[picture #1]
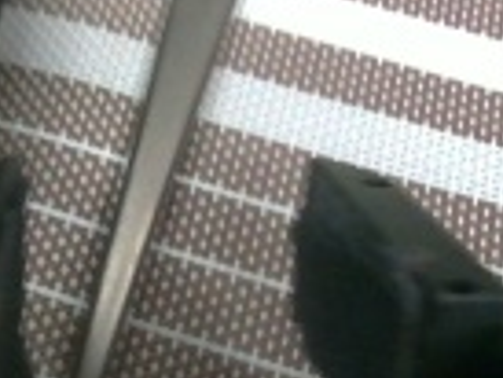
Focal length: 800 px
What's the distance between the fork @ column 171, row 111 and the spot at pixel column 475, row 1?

I get 6.4 centimetres.

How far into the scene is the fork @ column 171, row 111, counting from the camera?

13.6 centimetres.

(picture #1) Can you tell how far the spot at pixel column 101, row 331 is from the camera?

Roughly 11.9 centimetres from the viewpoint.

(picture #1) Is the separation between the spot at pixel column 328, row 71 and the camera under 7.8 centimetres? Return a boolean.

false

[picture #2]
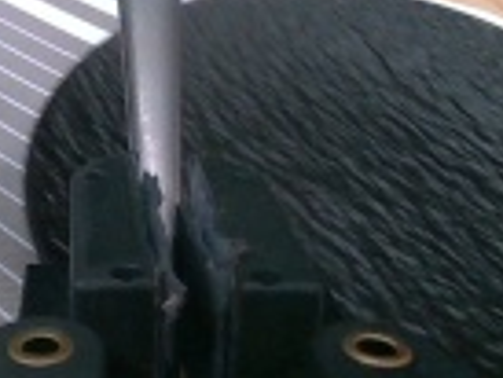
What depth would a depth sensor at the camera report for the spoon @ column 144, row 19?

The depth is 10.4 centimetres.

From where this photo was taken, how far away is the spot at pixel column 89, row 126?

29.0 centimetres, roughly.

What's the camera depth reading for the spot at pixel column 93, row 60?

I'd say 30.8 centimetres.

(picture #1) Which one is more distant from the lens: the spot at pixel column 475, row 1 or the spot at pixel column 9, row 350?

The spot at pixel column 475, row 1, I'd say.

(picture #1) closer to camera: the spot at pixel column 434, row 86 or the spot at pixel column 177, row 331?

the spot at pixel column 177, row 331

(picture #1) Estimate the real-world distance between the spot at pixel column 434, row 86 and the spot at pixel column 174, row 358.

About 6.8 centimetres, straight-line.

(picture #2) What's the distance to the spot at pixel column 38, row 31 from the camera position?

It's about 35.6 centimetres away.

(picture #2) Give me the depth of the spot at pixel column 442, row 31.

Estimated at 33.9 centimetres.

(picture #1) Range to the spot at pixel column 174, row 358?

Close to 12.0 centimetres.

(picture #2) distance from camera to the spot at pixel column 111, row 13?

About 37.1 centimetres.

